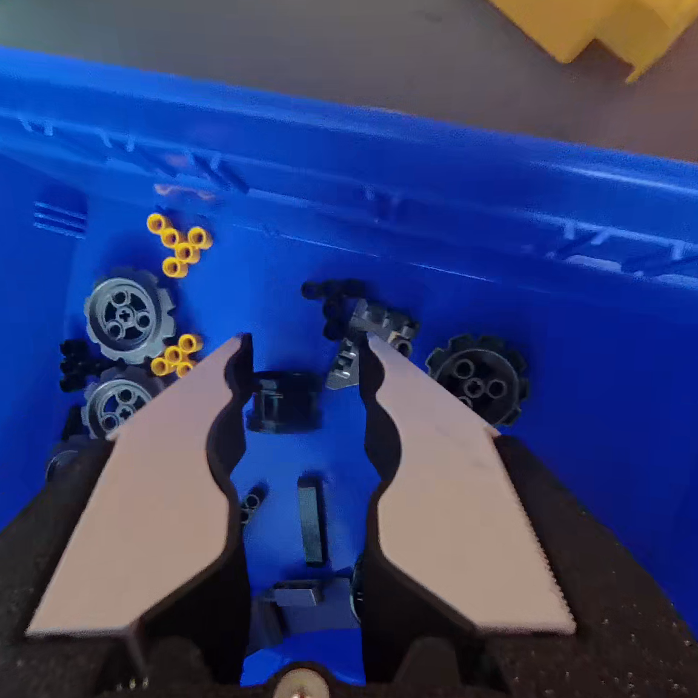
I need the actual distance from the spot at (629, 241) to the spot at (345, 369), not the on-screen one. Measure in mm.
103 mm.
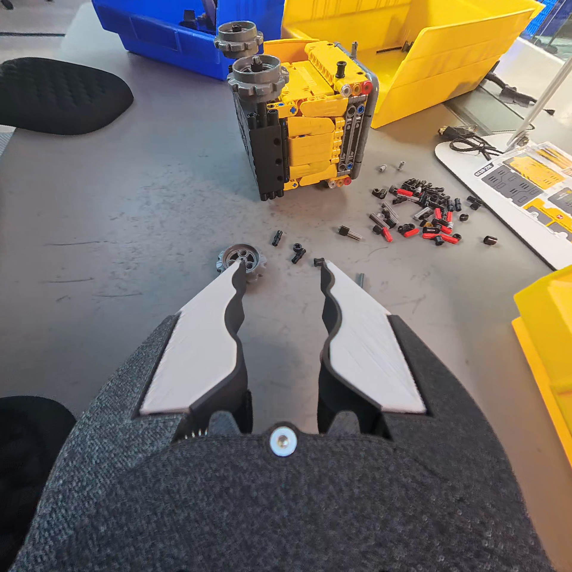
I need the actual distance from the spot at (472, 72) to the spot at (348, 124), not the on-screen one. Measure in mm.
334 mm.
